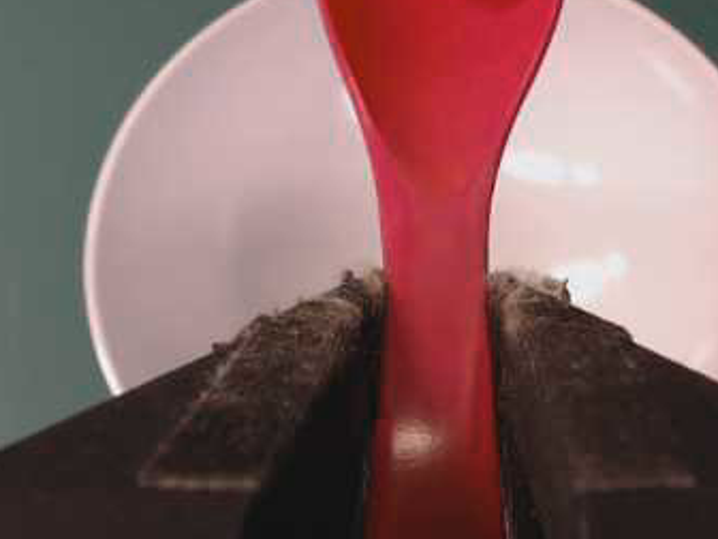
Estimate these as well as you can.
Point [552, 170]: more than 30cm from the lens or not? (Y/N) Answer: Y
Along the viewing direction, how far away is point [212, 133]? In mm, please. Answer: Approximately 340mm
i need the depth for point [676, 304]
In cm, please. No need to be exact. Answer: Approximately 33cm
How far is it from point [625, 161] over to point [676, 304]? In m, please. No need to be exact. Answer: Approximately 0.04m
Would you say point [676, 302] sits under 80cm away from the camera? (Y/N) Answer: Y
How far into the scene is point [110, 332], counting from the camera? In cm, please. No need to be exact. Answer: Approximately 30cm
